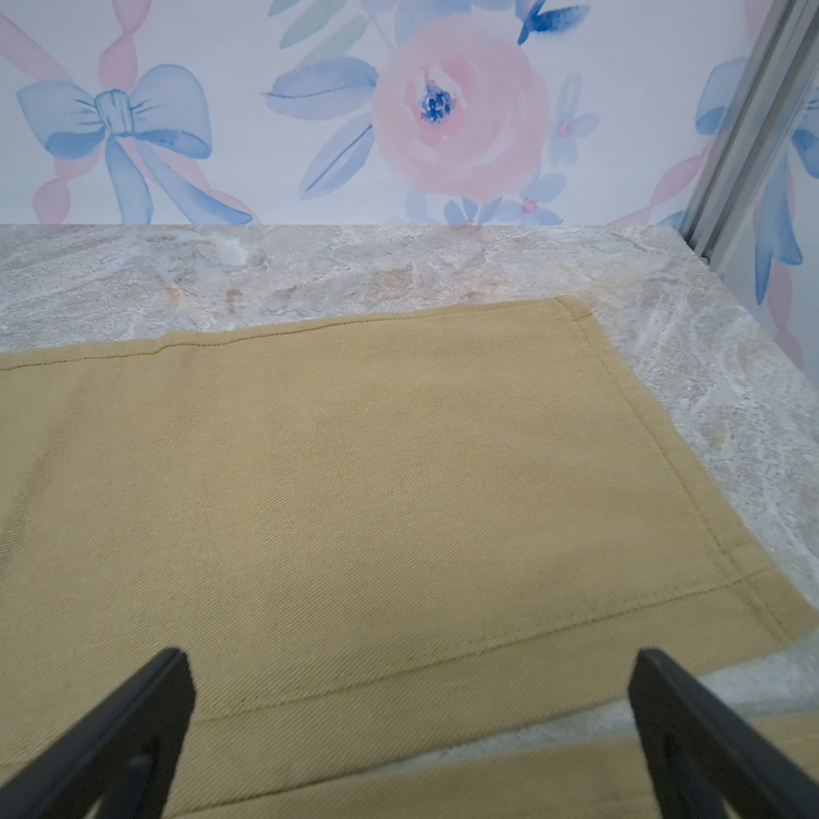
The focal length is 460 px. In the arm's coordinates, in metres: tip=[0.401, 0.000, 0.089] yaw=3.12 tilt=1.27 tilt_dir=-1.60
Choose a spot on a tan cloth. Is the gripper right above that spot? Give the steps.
Tan cloth: at (408, 510)
Going straight down, the gripper lands at: (419, 760)
Gap right in the picture: about -0.007 m
Gap up in the picture: about 0.087 m
Picture right, in the arm's axes = (cos(yaw), sin(yaw)) = (cos(3.12), sin(3.12)) = (-1.000, 0.022)
Picture up, in the arm's axes = (-sin(yaw), cos(yaw)) = (-0.022, -1.000)
Move = gap right * picture right + gap up * picture up = -0.007 * (-1.000, 0.022) + 0.087 * (-0.022, -1.000) = (0.005, -0.087) m
Target = tip + move = (0.401, 0.000) + (0.005, -0.087) = (0.406, -0.087) m
Distance to move = sqrt(0.005^2 + (-0.087)^2) = 0.087 m
Lined up (within 0.02 m)? 0.087 >= 0.02, so no
